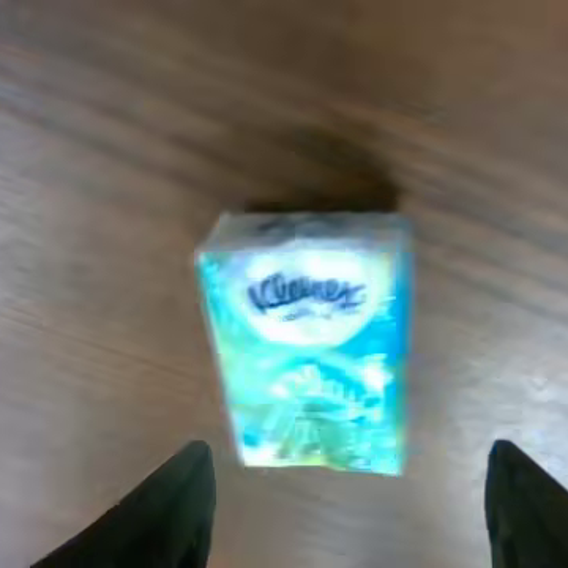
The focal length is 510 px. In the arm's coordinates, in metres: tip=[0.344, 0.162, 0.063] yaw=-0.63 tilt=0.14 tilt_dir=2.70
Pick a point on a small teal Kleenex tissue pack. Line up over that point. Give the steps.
Small teal Kleenex tissue pack: pixel (306, 343)
Going straight down, the gripper lands at: (365, 339)
Gap right in the picture: about -0.015 m
Gap up in the picture: about -0.003 m
Picture right, in the arm's axes = (cos(yaw), sin(yaw)) = (cos(-0.63), sin(-0.63)) = (0.808, -0.589)
Picture up, in the arm's axes = (-sin(yaw), cos(yaw)) = (0.589, 0.808)
Move = gap right * picture right + gap up * picture up = -0.015 * (0.808, -0.589) + (-0.003) * (0.589, 0.808) = (-0.014, 0.006) m
New position = tip + move = (0.344, 0.162) + (-0.014, 0.006) = (0.330, 0.168) m
Distance to move = sqrt((-0.014)^2 + 0.006^2) = 0.015 m
Lined up to begin with (within 0.02 m)? 0.015 < 0.02, so yes
